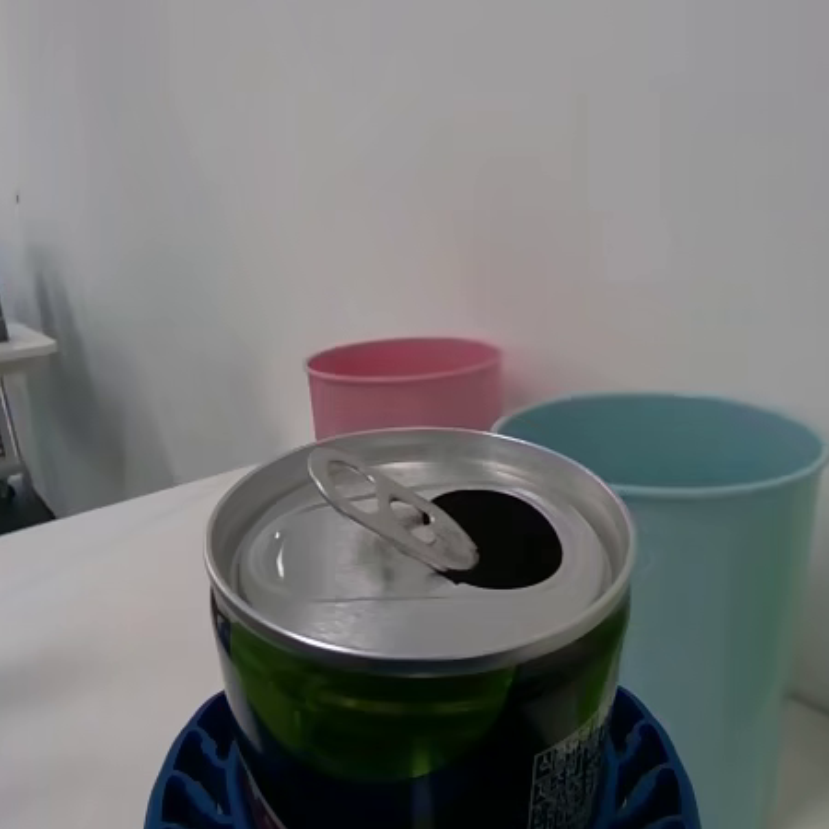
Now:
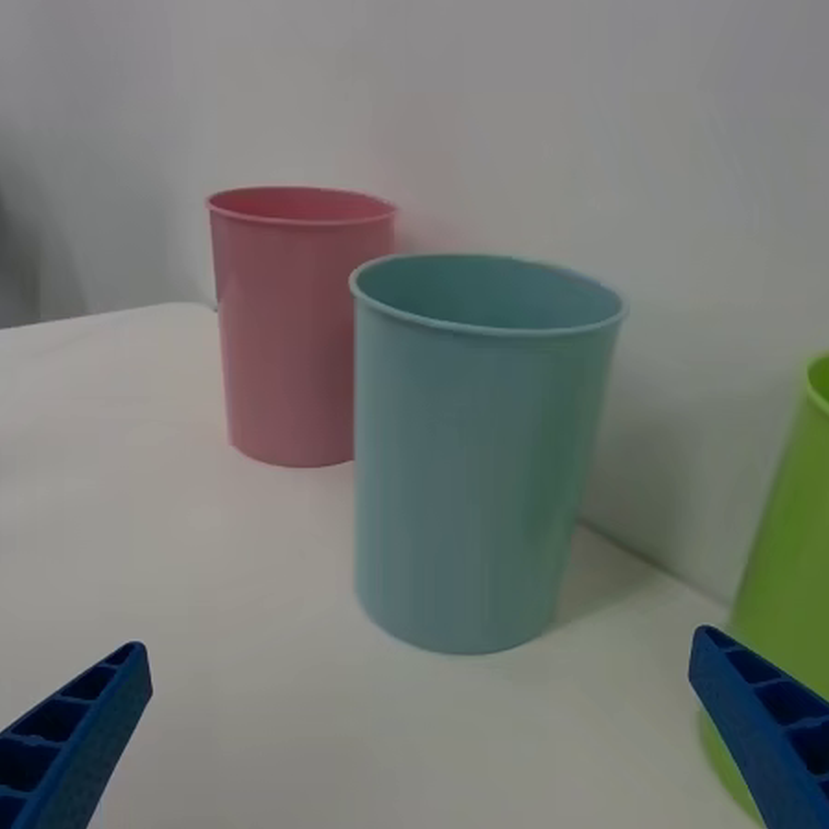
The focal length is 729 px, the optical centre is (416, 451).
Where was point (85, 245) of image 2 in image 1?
[176, 414]
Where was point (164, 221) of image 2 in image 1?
[254, 385]
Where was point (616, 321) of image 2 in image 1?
[819, 465]
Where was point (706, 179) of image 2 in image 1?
out of view
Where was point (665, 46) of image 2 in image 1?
[801, 154]
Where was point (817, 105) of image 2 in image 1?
out of view
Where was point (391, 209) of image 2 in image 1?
[496, 352]
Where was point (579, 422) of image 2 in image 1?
[788, 586]
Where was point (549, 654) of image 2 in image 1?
out of view
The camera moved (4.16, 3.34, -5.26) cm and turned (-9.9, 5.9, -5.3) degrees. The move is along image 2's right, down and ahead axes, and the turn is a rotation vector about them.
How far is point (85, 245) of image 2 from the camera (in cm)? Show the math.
Same point in image 1: (176, 414)
Lens distortion: small
Corrected for the turn = (176, 414) rotated by (9.9, -5.9, 5.3) degrees = (92, 254)
Parallax in y = 254 - 245 = 9 px, too small to triangulate
Estimated depth ~ 136.2 cm
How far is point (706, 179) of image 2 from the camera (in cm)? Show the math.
Same point in image 1: out of view, so can't triangulate
Estimated depth ~ 46.8 cm
